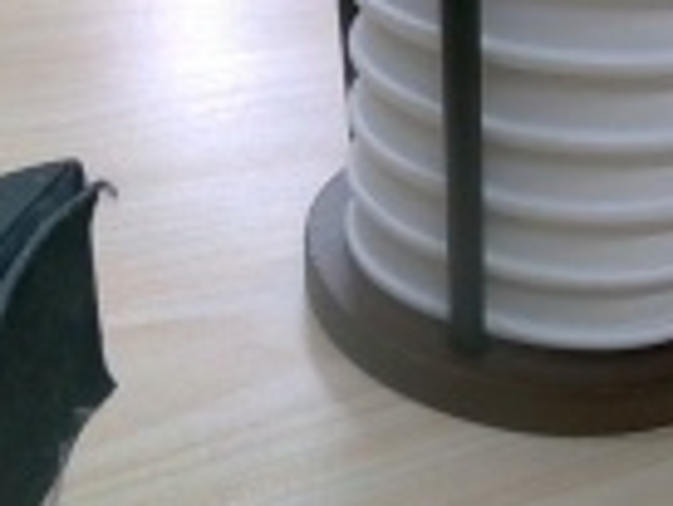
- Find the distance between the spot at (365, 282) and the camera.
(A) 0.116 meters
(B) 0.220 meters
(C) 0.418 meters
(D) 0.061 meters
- B
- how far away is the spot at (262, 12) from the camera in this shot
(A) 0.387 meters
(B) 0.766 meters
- A
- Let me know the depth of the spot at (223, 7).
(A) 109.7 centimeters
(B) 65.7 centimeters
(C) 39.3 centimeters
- C
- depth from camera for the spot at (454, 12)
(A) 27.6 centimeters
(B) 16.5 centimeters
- B
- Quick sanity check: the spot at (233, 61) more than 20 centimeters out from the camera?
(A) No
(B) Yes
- B
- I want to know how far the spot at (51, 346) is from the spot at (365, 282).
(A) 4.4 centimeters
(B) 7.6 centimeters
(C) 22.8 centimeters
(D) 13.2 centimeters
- D
